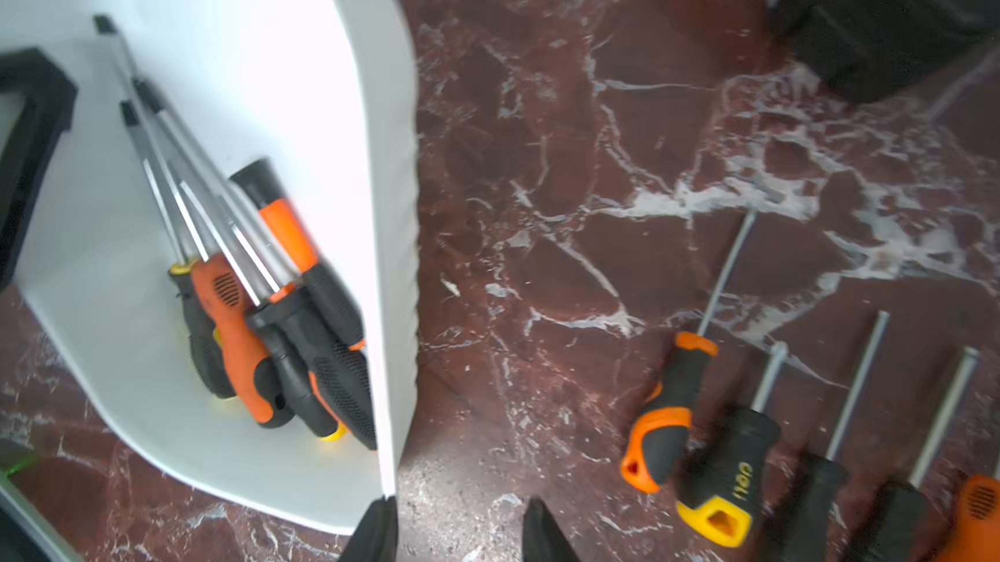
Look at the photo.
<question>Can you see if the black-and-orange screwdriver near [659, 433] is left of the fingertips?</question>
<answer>no</answer>
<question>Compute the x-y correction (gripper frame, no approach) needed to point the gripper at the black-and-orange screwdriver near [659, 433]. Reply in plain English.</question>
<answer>In gripper coordinates, pointing the fingers straight at the black-and-orange screwdriver near [659, 433] calls for a shift of 10 cm to the right and 6 cm down.</answer>
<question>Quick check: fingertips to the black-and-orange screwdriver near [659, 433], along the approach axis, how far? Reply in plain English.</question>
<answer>Depth-wise, along the approach, the black-and-orange screwdriver near [659, 433] lies in front of the fingers by 9 cm.</answer>
